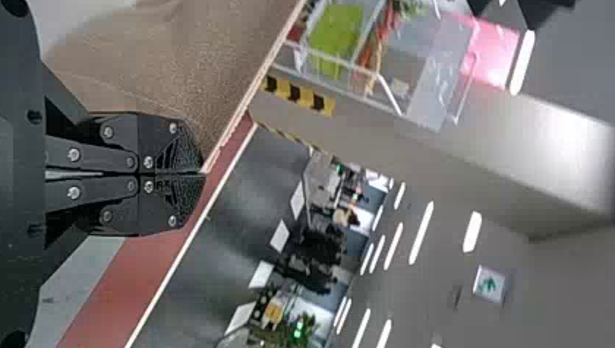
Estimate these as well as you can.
* **range to pixel (409, 252):** 6.75 m
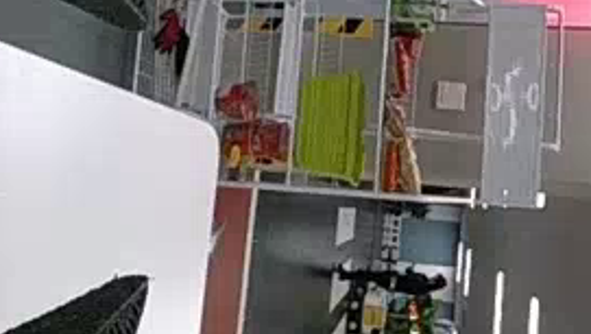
* **range to pixel (537, 175):** 1.54 m
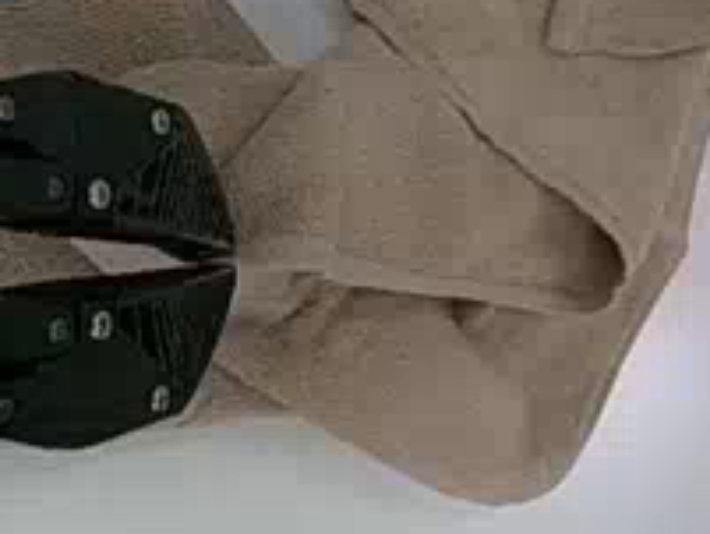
* **range to pixel (344, 263):** 0.28 m
